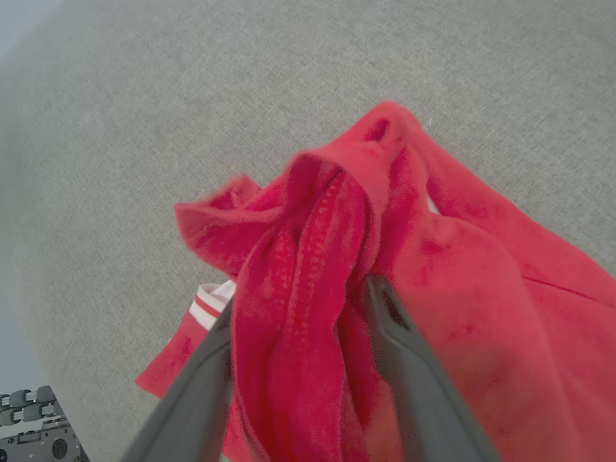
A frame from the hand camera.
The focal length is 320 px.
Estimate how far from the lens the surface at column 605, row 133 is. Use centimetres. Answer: ~16.3 cm
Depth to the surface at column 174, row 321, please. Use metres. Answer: ~0.186 m
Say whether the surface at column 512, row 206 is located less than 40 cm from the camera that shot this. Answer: yes
